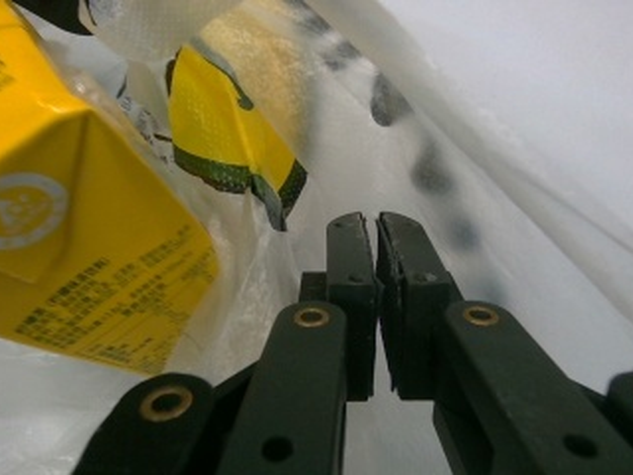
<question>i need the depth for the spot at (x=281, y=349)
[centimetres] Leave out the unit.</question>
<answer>6.5</answer>
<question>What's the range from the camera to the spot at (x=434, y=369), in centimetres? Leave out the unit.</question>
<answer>7.4</answer>
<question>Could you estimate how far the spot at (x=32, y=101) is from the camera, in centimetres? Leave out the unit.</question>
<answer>6.4</answer>
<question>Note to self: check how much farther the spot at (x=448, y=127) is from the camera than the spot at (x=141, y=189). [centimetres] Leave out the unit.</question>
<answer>9.1</answer>
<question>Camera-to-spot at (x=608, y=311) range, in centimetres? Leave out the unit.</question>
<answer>12.3</answer>
